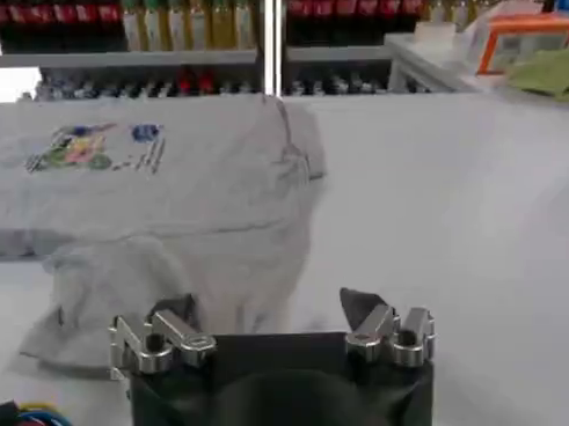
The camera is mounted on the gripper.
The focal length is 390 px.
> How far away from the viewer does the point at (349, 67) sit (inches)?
Roughly 59.0 in from the viewpoint.
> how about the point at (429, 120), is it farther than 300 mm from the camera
Yes.
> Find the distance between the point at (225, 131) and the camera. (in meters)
About 0.492 m.
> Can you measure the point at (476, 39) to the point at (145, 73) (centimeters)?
Somewhere around 117.5 cm.
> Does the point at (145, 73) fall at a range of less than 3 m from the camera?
Yes.
